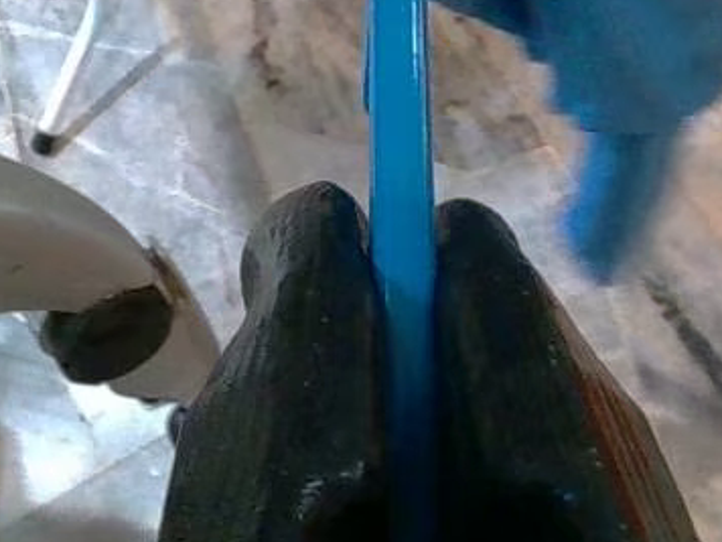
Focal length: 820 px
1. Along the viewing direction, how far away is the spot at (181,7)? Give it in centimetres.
It's roughly 100.2 centimetres from the lens.
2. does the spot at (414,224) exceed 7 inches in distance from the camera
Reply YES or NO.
NO
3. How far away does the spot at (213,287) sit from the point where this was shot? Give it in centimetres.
85.0 centimetres from the camera.
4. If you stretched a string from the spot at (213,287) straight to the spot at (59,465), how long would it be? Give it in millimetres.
Somewhere around 236 millimetres.
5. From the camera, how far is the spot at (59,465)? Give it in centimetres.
I'd say 82.4 centimetres.
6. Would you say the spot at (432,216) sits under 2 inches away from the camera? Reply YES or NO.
NO
